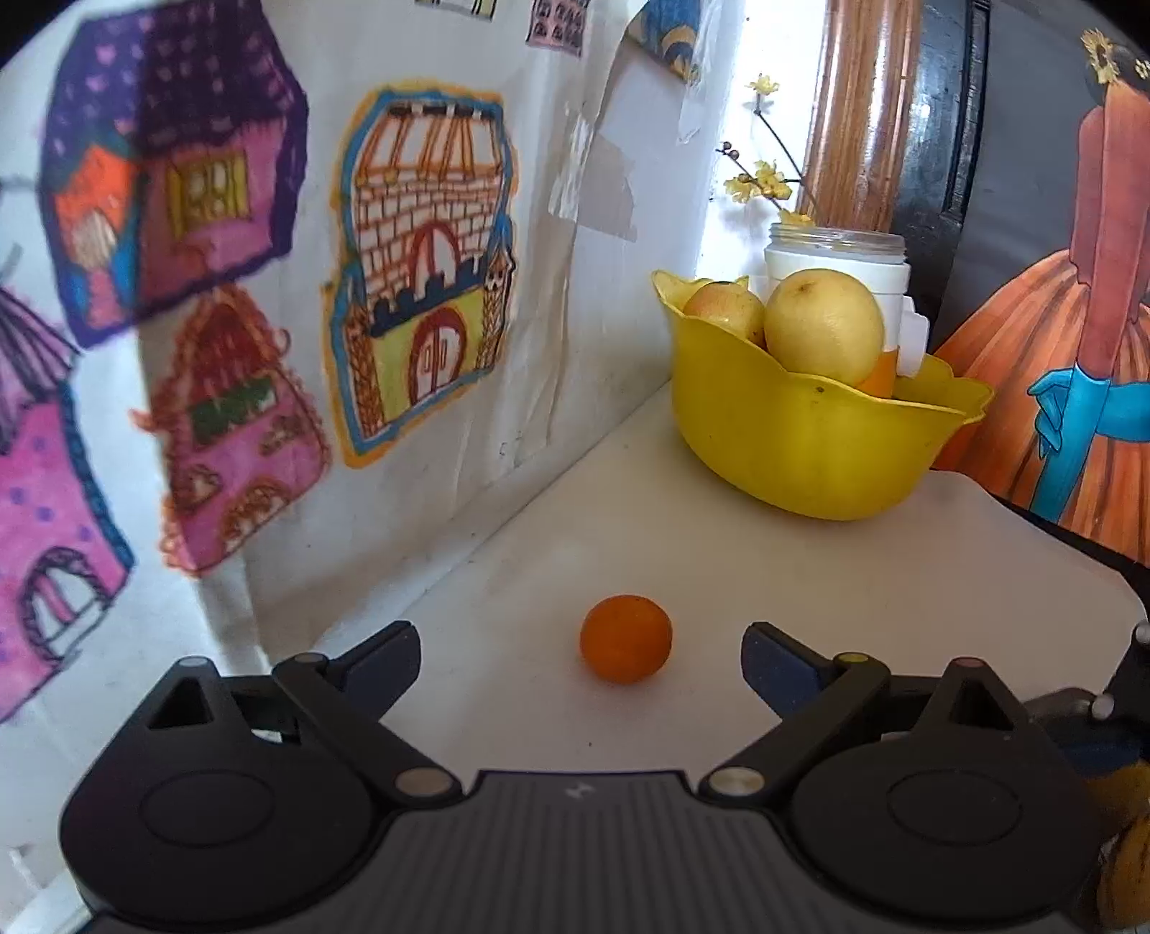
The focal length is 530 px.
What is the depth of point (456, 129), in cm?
12.2
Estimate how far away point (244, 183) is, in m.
0.077
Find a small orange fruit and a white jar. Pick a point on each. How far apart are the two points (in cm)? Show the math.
Small orange fruit: pixel (626, 638), depth: about 18.1 cm
White jar: pixel (838, 259), depth: about 21.8 cm
Gap across the image: about 19.7 cm
Depth gap = 21.8 - 18.1 = 3.7 cm
Straight-line distance = sqrt(gap across the image^2 + depth gap^2) = sqrt(19.7^2 + 3.7^2) = 20.0 cm
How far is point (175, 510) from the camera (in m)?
0.089
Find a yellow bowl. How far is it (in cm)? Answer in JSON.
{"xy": [806, 439], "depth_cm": 23.6}
